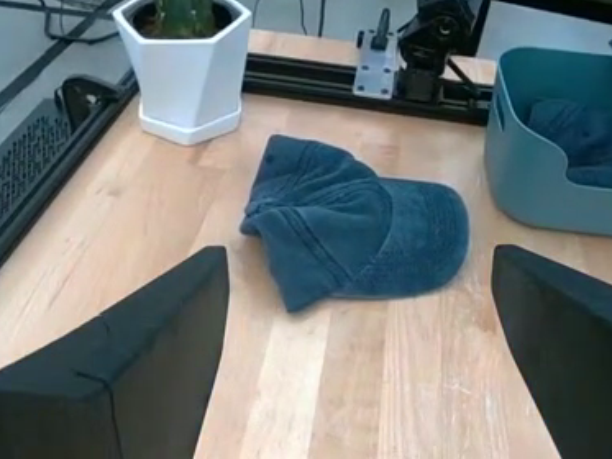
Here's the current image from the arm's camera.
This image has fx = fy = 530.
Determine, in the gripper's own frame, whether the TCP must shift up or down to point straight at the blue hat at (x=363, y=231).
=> down
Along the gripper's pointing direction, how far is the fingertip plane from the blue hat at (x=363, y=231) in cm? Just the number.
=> 32.9
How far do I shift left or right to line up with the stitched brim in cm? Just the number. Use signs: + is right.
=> 9.2
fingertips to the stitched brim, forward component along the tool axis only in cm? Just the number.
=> 32.6
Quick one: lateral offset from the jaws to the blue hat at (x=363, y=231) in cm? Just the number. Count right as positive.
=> 4.1
